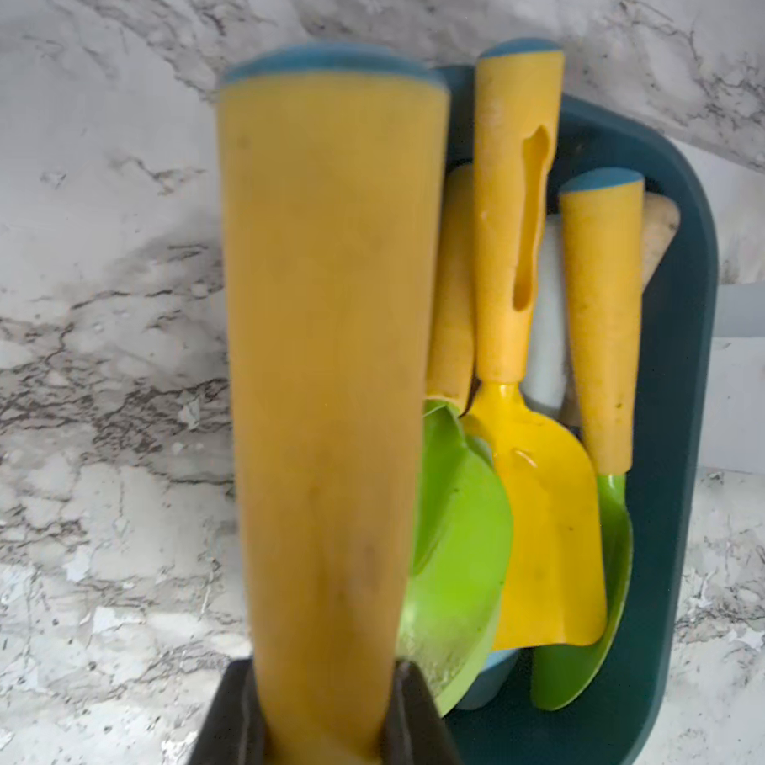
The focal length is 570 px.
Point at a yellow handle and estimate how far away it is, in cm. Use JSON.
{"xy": [517, 72], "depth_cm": 16.6}
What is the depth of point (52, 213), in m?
0.204
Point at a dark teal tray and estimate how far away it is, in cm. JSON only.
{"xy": [545, 763], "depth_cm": 22.5}
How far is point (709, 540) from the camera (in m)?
0.328
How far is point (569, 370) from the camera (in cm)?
21.8
